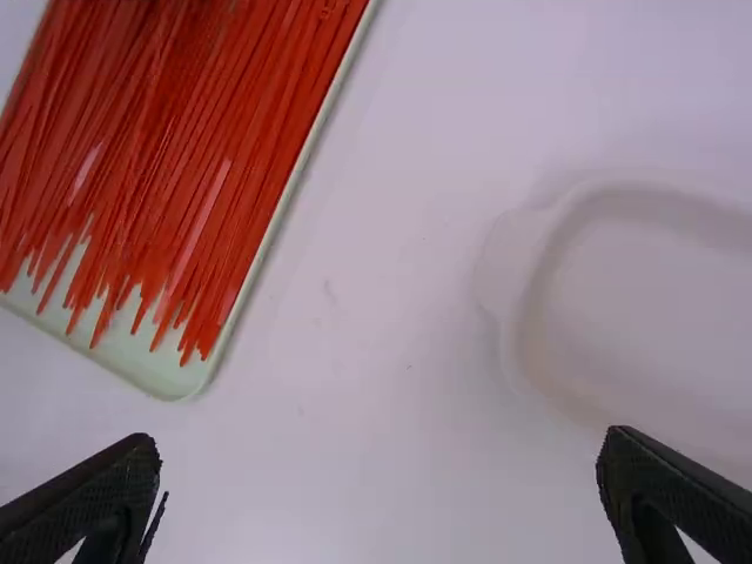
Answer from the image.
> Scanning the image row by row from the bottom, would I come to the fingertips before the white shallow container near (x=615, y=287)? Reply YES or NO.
YES
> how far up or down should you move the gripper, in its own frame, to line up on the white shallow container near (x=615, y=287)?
down by 46 millimetres
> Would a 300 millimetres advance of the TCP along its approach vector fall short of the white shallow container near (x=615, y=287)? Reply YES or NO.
NO
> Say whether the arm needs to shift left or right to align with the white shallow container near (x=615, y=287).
right
